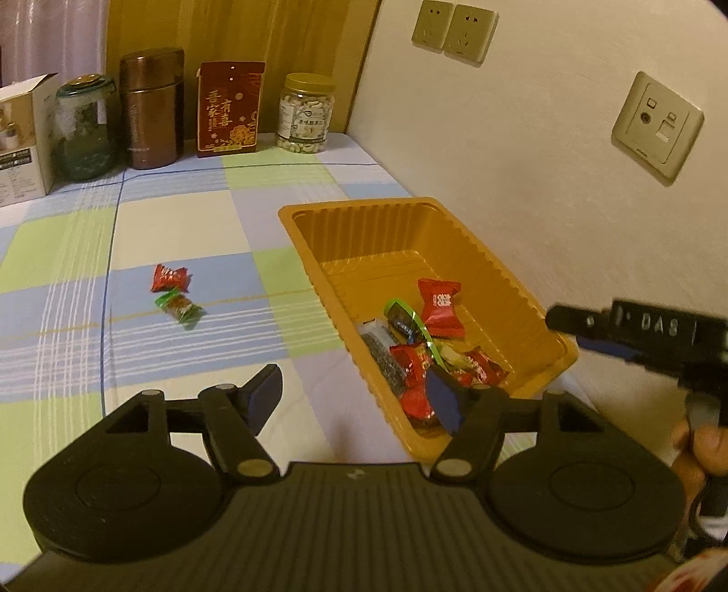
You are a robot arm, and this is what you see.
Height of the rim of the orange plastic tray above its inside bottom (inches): 2.5 inches
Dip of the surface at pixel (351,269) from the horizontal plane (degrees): 2 deg
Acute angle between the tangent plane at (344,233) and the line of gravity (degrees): 15 deg
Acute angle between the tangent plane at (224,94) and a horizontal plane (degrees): 90 deg
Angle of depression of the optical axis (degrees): 44 deg
